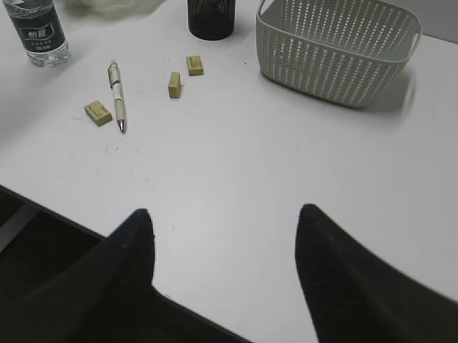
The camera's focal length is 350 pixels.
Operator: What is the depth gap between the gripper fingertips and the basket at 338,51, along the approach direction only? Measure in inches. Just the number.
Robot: 13.2
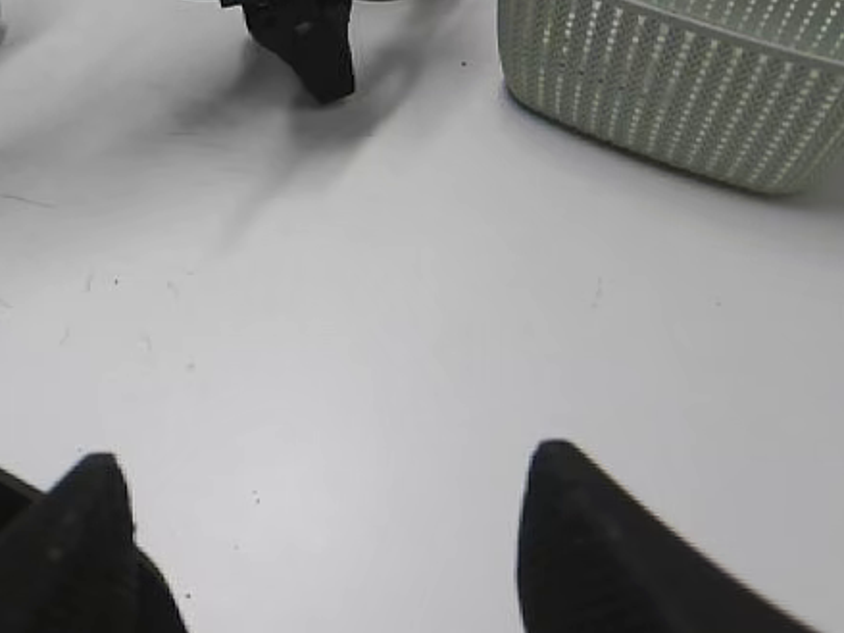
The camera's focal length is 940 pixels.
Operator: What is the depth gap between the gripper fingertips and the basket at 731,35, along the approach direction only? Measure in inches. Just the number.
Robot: 12.6
